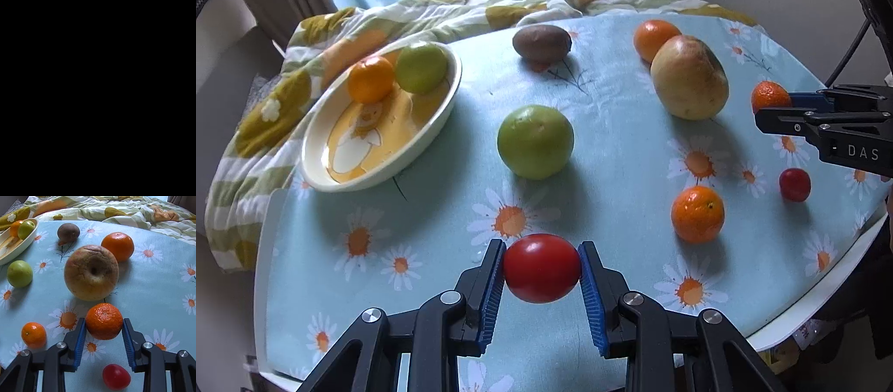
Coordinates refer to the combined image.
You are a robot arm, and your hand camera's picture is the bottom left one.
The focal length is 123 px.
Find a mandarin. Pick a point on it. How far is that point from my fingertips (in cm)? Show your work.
Where the fingertips would meet: at (104, 325), depth: about 12.9 cm
Mandarin: at (104, 321), depth: about 10.2 cm
Ahead = object depth - fingertip depth = 10.2 - 12.9 = -2.7 cm
Right of the fingertips: about 0.0 cm
Down from the fingertips: about -1.1 cm
Distance = sqrt(ahead^2 + right^2 + down^2) = sqrt((-2.7)^2 + 0.0^2 + (-1.1)^2) = 2.9 cm
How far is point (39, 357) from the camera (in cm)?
6.4
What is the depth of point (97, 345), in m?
0.149
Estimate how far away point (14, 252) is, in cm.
21.6
